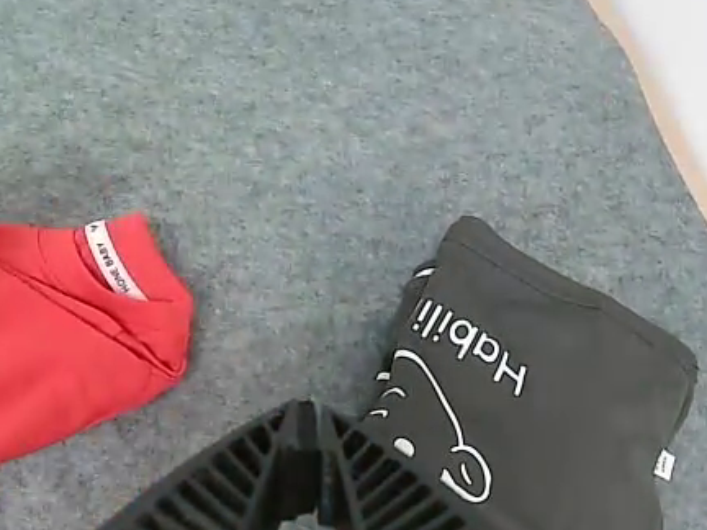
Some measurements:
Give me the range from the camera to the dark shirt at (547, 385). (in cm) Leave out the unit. 38.6
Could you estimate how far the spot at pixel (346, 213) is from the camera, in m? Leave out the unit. 0.444
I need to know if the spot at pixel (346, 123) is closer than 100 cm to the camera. yes
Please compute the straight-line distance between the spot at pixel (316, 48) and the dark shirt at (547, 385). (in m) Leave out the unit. 0.271
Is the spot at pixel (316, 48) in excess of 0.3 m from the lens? yes
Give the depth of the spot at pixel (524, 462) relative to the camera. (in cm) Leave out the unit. 35.7
